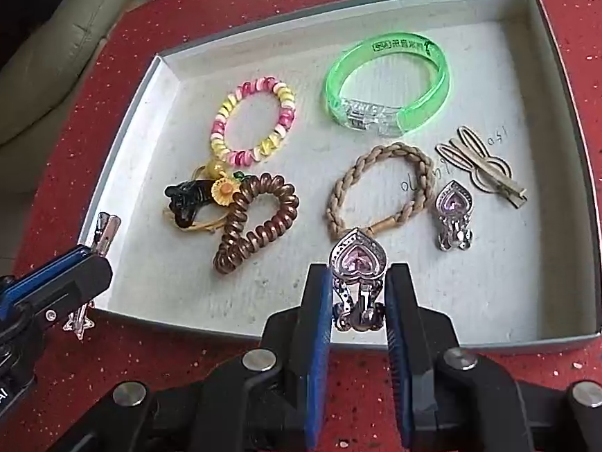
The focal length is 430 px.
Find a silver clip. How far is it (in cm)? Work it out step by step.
Pixel: (357, 263)
Opposite edges: (355, 330), (359, 228)
Size in the image = √((359 − 355)² + (330 − 228)²) = 102 px
Actual size ≈ 3.1 cm
Distance = focal length × actual size ÷ size in the image = 430 × 3.1 ÷ 102 = 13.1 cm
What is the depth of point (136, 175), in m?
0.29
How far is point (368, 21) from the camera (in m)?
0.27
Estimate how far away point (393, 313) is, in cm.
9.9
